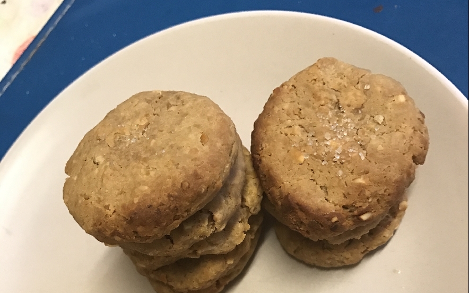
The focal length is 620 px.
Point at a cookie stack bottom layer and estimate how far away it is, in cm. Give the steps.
Location: (342, 249)
Endpoints: (287, 252), (398, 226)
Apparent size = √((398 − 287)² + (252 − 226)²) = 114 px
Physical size ≈ 4.3 cm
Depth = focal length × physical size ÷ apparent size = 620 × 4.3 ÷ 114 = 23.4 cm
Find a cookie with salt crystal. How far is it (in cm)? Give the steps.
Location: (337, 148)
Endpoints: (281, 220), (392, 80)
Apparent size = √((392 − 281)² + (220 − 80)²) = 179 px
Physical size ≈ 6.4 cm
Depth = focal length × physical size ÷ apparent size = 620 × 6.4 ÷ 179 = 22.2 cm
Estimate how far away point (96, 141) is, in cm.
22.2
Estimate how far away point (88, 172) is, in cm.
21.4
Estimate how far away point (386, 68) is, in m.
0.26
